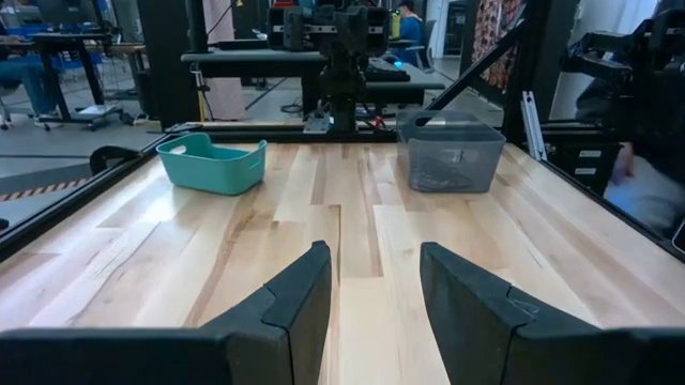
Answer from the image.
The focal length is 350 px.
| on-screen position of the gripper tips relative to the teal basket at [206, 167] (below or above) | below |
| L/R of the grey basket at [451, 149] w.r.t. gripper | right |
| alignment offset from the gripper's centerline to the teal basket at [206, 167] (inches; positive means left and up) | (8.2, -2.9) |
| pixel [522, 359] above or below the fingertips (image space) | below |
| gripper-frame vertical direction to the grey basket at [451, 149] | down |
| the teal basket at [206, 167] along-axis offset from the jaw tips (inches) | 14.7 |
